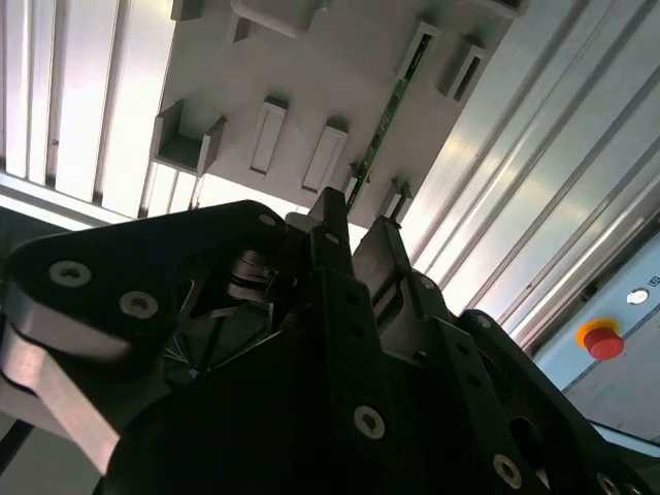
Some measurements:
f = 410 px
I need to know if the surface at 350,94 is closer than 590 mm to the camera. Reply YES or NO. YES
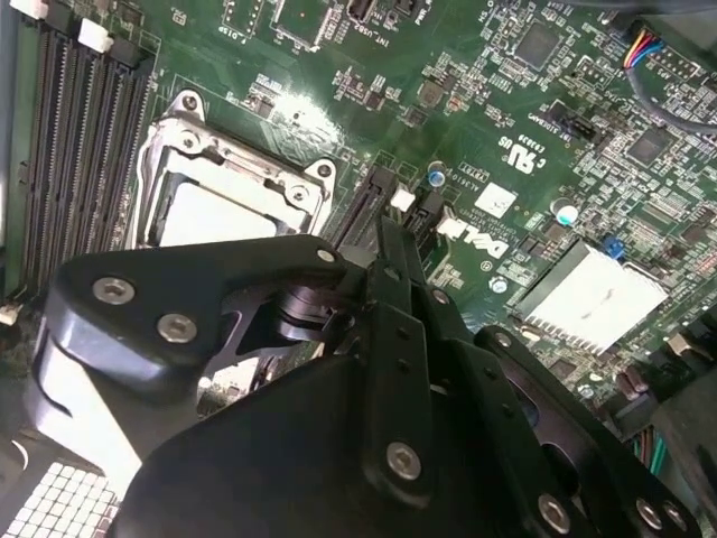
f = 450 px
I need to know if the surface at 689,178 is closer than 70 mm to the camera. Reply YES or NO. NO
